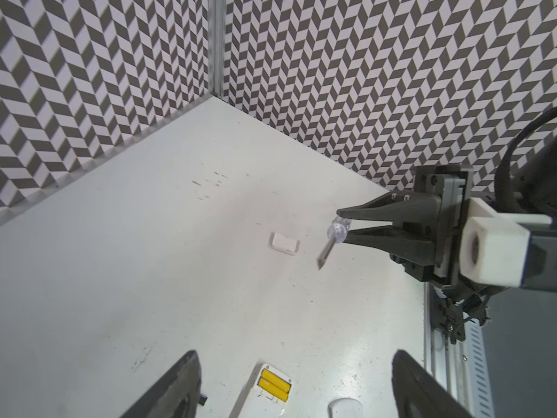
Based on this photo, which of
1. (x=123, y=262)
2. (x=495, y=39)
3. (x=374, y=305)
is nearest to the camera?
(x=123, y=262)

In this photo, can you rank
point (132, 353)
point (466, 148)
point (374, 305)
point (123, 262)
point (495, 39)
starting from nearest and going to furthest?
point (132, 353), point (123, 262), point (374, 305), point (495, 39), point (466, 148)

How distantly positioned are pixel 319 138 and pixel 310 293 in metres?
0.489

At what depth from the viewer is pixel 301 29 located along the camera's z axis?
24.13 inches

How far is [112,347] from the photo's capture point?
0.307 m

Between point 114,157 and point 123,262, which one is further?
point 114,157

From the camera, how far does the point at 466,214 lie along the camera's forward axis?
0.184m

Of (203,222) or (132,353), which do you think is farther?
(203,222)

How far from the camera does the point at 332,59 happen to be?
61.9 cm

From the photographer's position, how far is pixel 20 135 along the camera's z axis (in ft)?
1.247

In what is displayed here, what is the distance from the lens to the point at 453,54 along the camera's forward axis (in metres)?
0.517

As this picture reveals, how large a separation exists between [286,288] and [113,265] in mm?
277

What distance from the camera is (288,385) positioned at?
315 mm

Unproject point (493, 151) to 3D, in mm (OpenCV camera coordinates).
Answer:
(543, -137, 571)

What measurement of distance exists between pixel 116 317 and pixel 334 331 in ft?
1.081

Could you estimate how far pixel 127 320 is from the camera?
33.0 centimetres

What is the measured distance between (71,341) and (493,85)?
87.3 centimetres

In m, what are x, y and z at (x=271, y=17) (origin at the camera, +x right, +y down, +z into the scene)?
(-0.012, -0.441, 0.625)

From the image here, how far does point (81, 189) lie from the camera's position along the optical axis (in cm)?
44.4

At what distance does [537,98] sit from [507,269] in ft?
2.056

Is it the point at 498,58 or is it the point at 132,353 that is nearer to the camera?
the point at 132,353

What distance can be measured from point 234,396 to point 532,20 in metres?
0.803

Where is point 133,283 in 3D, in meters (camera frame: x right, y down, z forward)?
(-0.219, 0.108, 0.363)
